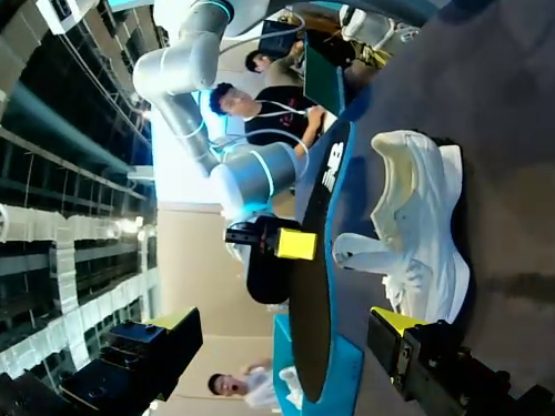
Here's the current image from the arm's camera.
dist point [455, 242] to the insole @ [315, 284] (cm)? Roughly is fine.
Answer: 22
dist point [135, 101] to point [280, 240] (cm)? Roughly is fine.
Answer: 680
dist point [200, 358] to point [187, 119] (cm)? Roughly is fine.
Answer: 260
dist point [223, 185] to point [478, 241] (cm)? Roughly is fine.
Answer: 42
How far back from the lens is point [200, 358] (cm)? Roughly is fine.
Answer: 217
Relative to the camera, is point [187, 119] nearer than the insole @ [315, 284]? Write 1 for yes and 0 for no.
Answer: 0
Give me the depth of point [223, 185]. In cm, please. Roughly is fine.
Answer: 43
